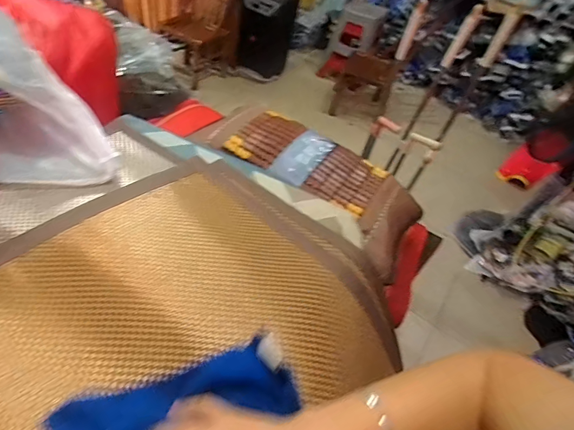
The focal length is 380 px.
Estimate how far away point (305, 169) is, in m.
0.748
